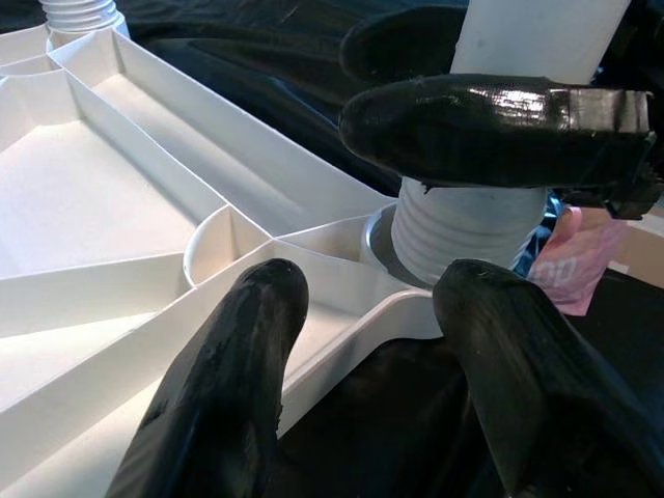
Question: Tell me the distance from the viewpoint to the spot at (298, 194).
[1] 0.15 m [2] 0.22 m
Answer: 2

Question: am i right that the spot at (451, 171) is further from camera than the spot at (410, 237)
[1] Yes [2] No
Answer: 2

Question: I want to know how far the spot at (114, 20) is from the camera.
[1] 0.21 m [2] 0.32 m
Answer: 2

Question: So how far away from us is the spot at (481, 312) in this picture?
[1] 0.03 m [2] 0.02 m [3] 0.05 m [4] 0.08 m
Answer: 4

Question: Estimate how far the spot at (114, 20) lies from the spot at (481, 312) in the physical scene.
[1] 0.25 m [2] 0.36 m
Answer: 2

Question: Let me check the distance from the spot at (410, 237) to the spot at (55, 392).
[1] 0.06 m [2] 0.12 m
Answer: 2

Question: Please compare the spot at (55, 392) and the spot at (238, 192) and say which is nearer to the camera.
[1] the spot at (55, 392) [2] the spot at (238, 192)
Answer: 1

